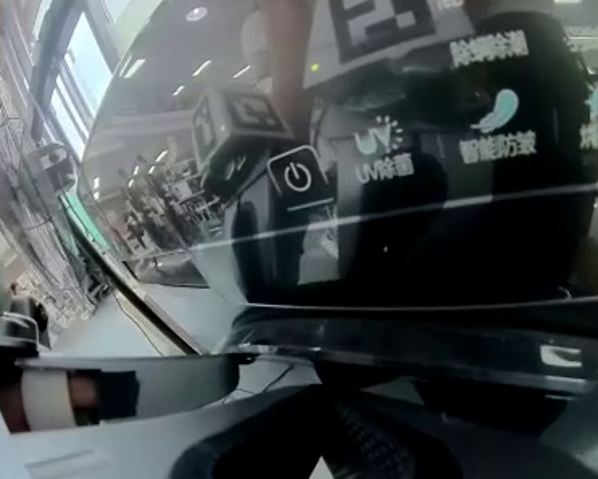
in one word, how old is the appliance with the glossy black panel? unknown
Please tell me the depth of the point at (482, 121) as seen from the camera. Around 0.046 m
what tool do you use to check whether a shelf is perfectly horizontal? a spirit level
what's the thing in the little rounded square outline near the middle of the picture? it's a white power symbol on a glossy black panel.
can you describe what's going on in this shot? it's a close-up of a shiny black appliance panel with glowing white icons and chinese labels. the glossy surface reflects a room with ceiling lights and cubes with black and white marker patterns. dark gripper parts show along the bottom, and there are windows off to the upper left.
